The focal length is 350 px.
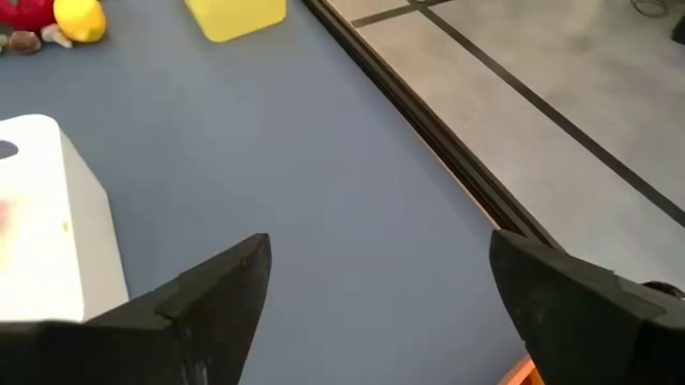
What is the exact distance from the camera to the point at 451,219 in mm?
318

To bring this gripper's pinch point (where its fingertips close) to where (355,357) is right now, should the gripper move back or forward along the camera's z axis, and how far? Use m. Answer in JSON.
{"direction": "forward", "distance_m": 0.142}

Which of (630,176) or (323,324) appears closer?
(323,324)

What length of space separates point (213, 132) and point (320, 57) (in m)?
0.171

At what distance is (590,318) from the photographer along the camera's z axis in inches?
2.66

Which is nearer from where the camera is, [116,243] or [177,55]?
[116,243]

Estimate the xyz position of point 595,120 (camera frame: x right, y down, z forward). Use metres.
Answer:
(1.176, -0.331, 1.595)

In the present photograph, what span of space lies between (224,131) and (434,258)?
24.8cm

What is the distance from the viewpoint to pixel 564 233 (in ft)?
4.118

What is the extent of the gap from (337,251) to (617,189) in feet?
5.086

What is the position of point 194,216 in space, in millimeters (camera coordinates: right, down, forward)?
(-133, 22, 310)

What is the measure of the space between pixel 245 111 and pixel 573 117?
67.42 inches

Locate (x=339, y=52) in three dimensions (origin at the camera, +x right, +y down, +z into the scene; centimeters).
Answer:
(-0.3, -17.9, 44.7)

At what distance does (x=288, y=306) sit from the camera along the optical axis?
270 mm

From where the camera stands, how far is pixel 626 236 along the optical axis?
4.131ft

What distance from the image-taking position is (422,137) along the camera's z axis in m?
0.372

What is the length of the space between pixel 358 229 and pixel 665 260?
1.459 metres

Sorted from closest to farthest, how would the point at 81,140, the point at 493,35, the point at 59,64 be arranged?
the point at 81,140 → the point at 59,64 → the point at 493,35

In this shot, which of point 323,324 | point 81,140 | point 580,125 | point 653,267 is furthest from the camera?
point 580,125

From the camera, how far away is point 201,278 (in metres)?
0.074

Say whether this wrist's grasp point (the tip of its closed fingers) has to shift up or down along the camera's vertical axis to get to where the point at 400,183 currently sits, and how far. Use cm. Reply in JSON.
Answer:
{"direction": "up", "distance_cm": 2.6}

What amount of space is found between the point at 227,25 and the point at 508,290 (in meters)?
0.458

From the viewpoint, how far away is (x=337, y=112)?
388mm

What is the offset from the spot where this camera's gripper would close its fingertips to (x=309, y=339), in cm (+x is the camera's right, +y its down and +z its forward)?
(-3.5, 9.1, 14.8)

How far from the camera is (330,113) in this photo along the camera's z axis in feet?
1.268

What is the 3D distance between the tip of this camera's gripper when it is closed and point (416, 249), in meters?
0.201

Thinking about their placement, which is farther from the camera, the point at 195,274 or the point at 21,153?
the point at 21,153
